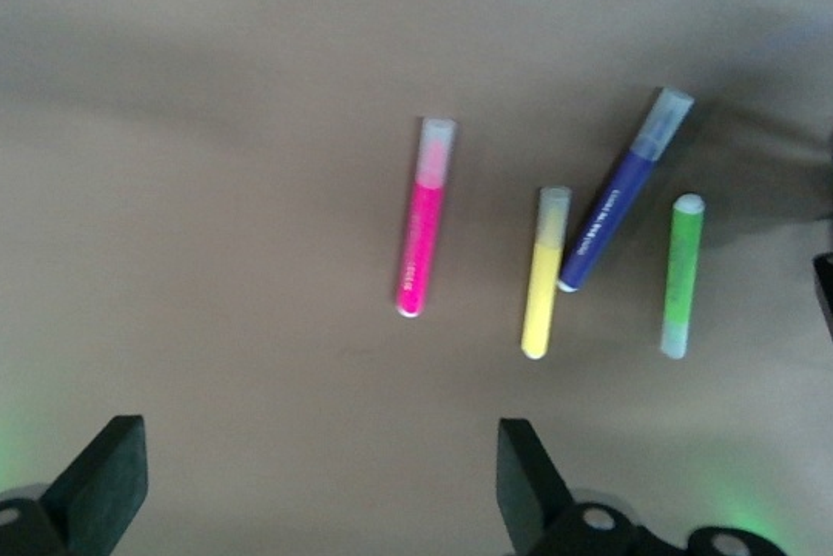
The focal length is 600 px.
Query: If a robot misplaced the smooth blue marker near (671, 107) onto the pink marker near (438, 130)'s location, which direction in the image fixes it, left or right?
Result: right
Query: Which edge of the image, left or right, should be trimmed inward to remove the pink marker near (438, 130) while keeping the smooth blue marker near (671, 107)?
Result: left
